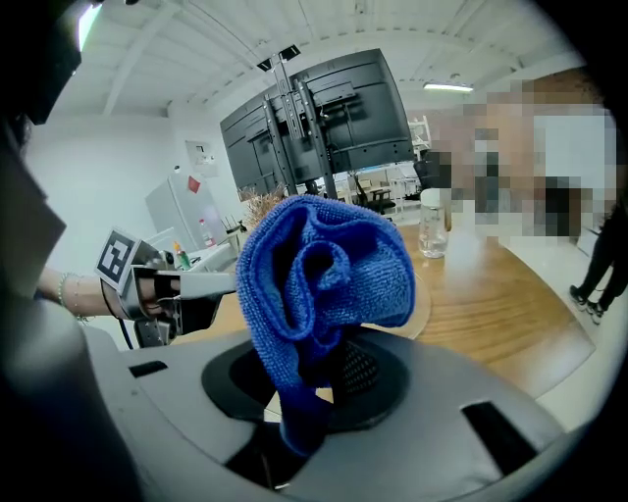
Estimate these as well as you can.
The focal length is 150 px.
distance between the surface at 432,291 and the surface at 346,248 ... 27.7 cm
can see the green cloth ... no
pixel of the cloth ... 324,276
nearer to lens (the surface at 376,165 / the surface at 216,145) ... the surface at 376,165
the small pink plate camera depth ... small pink plate not visible
